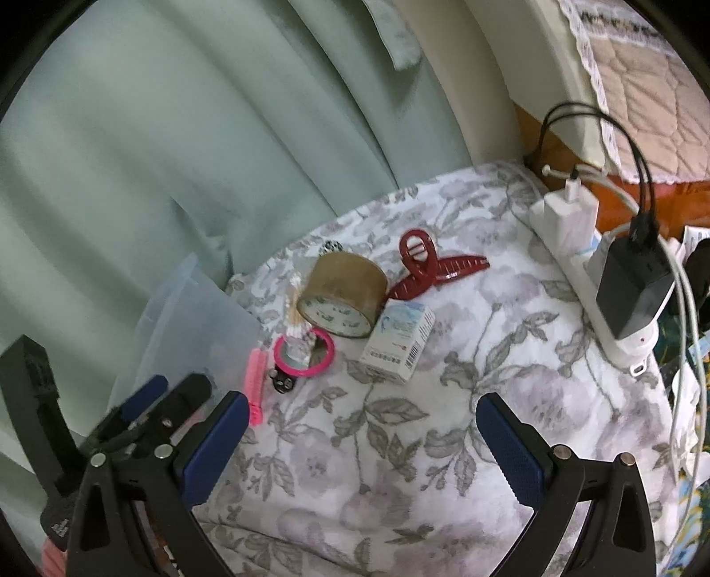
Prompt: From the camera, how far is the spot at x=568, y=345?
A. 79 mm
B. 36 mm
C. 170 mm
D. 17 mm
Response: C

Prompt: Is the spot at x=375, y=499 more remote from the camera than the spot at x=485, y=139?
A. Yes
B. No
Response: B

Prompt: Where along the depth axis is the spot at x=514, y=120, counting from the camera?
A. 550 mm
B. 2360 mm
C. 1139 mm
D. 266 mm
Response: D

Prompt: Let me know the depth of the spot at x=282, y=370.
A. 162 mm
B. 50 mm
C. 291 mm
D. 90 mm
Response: C

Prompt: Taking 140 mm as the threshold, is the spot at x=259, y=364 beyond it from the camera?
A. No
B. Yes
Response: B

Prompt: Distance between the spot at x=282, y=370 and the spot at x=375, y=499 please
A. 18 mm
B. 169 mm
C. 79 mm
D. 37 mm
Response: B

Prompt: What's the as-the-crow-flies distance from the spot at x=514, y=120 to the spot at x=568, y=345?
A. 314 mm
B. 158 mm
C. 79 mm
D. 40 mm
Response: A

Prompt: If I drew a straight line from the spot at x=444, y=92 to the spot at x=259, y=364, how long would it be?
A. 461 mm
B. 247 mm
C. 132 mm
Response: A

